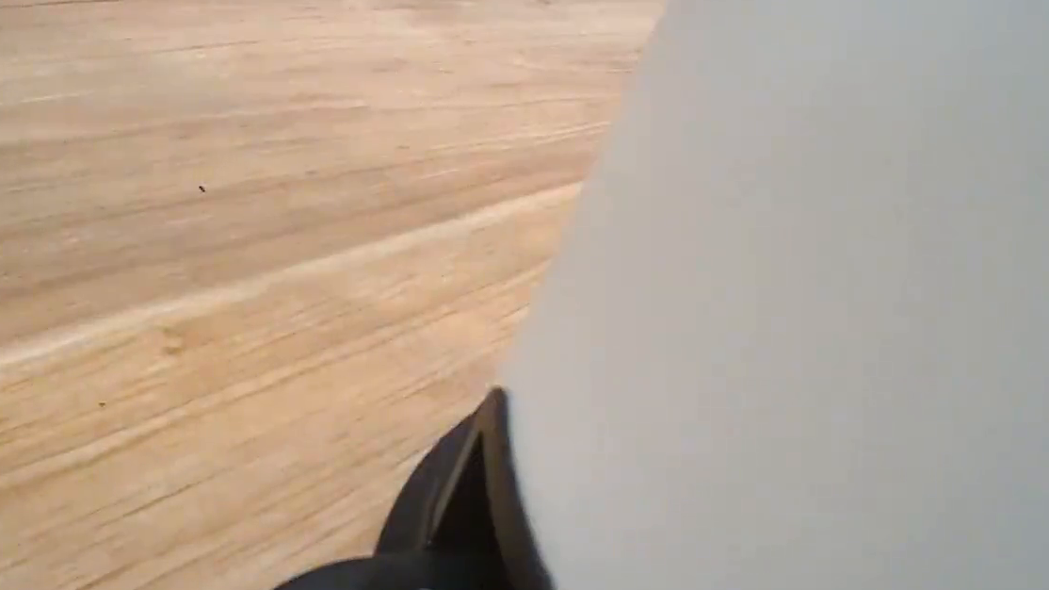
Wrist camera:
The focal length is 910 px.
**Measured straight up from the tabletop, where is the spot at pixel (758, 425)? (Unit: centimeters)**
approximately 7.9 cm

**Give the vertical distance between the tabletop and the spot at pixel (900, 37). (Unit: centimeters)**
approximately 11.0 cm

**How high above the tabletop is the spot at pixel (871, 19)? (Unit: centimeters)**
approximately 11.0 cm

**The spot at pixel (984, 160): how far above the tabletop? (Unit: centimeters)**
approximately 10.6 cm

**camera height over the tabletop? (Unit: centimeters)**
approximately 12.0 cm

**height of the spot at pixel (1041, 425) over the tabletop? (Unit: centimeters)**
approximately 9.6 cm

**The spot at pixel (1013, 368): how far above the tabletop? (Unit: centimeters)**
approximately 9.7 cm

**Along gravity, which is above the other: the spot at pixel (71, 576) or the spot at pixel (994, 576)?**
the spot at pixel (994, 576)

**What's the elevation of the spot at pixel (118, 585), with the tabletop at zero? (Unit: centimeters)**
approximately 0.0 cm

